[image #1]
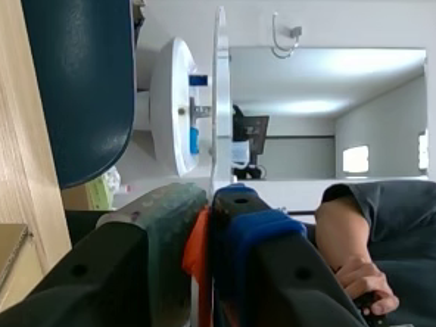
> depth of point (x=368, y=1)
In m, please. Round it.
I'd say 2.6 meters.
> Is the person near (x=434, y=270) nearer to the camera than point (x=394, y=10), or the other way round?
The person near (x=434, y=270) is nearer the lens.
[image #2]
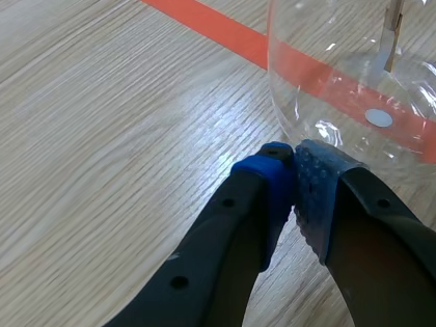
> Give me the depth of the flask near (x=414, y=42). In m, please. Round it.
Looks like 0.2 meters.
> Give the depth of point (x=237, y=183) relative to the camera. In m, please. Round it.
Estimated at 0.1 meters.
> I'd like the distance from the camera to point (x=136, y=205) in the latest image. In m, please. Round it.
Maybe 0.2 meters.
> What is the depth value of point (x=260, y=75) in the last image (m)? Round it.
It's 0.2 meters away.
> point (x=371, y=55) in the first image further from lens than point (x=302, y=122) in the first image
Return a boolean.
False
